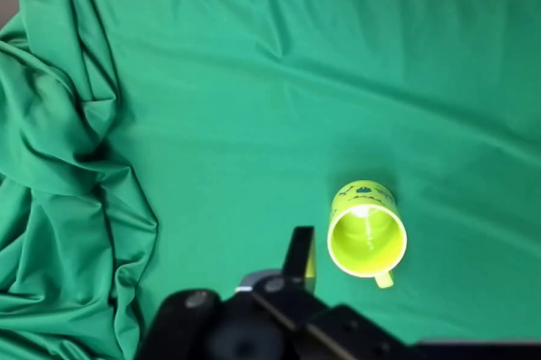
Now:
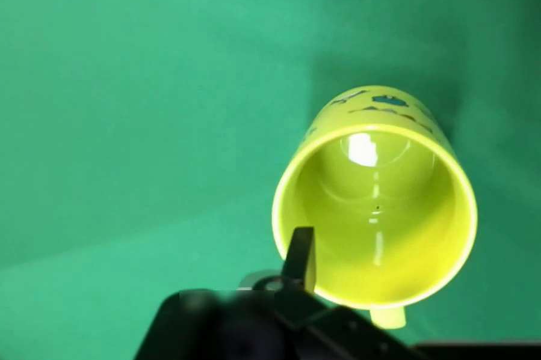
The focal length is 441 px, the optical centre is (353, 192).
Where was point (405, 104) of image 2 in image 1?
[370, 190]
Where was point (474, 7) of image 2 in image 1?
[391, 141]
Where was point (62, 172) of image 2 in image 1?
[216, 253]
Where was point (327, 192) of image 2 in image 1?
[345, 234]
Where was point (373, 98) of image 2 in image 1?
[356, 190]
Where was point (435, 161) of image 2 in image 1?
[392, 209]
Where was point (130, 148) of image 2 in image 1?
[248, 234]
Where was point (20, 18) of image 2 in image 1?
[194, 187]
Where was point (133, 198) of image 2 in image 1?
[252, 258]
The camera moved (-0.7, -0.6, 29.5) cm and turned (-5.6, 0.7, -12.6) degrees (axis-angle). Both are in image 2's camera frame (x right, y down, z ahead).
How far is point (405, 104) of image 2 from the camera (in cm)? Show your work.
Match in image 1: (370, 190)
Lens distortion: small
Corrected for the turn = (370, 190) rotated by (5.6, -0.7, 12.6) degrees = (369, 150)
Parallax in y = 150 - 104 = 46 px
Pixels from centre = 150 - 192 = -42 px
Depth = (focal length · move down - pixels from centre · move ahead) / parallax = (441 · (-0.6) - (-42) · 29.5) / 46 = (-264.6 - (-1239)) / 46 = 974.4 / 46 = 21.2 cm
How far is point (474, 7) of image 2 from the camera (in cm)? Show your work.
Match in image 1: (391, 141)
Lens distortion: small
Corrected for the turn = (391, 141) rotated by (5.6, -0.7, 12.6) degrees = (401, 106)
Parallax in y = 106 - 7 = 99 px
Pixels from centre = 106 - 192 = -86 px
Depth = (focal length · move down - pixels from centre · move ahead) / parallax = (441 · (-0.6) - (-86) · 29.5) / 99 = (-264.6 - (-2537)) / 99 = 2272.4 / 99 = 23.0 cm
